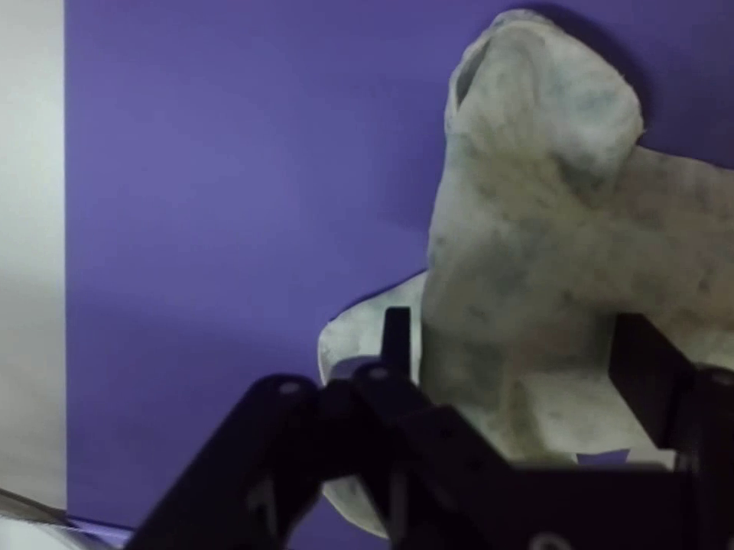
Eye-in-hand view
the surface at column 47, row 196 range from camera (inches):
9.4
3D dist the surface at column 47, row 196 to the surface at column 514, row 363 (inches):
7.7
camera depth of the surface at column 508, row 244 (inches):
6.4
range to the surface at column 173, row 111 (inches):
8.6
